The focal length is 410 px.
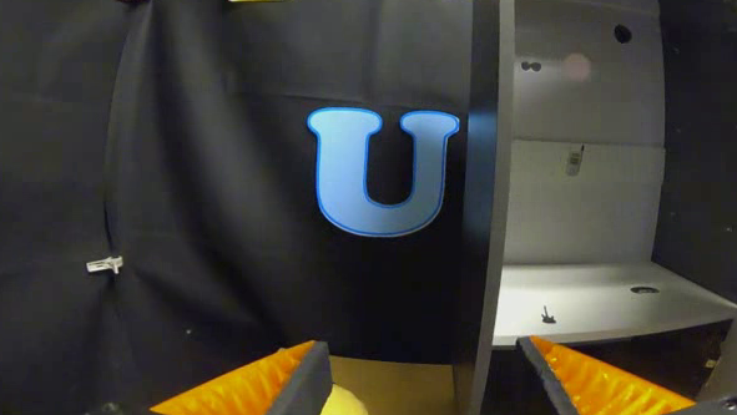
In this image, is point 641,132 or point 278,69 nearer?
point 641,132

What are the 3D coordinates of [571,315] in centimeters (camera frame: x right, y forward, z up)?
(24.6, 43.6, -16.3)

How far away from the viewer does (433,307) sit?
0.90m

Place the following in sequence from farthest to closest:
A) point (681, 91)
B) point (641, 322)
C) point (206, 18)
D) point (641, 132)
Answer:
point (206, 18), point (641, 132), point (681, 91), point (641, 322)

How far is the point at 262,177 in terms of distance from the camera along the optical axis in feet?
2.87

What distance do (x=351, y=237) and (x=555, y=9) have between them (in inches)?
26.74

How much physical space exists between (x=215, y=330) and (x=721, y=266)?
108.0 centimetres

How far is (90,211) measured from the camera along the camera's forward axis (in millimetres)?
773

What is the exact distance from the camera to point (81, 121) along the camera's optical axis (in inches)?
28.24

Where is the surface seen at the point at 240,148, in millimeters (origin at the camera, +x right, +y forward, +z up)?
(-295, 866, 143)

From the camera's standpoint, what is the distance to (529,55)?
60.5cm

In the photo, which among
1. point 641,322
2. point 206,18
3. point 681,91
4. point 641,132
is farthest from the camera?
point 206,18

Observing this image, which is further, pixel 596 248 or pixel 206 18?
pixel 206 18

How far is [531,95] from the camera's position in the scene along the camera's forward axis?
0.62 m

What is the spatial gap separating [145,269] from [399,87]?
80.3 centimetres

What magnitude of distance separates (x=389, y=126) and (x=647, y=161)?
53.8cm

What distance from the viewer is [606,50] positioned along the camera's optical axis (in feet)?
1.90

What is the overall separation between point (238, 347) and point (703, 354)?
39.35 inches

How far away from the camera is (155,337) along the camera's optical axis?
0.93 m

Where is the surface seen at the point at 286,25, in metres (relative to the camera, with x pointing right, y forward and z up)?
(-0.202, 0.815, 0.465)

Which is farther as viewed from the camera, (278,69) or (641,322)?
(278,69)

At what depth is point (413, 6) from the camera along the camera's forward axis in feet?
2.63

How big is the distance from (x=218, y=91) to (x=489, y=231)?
0.74m
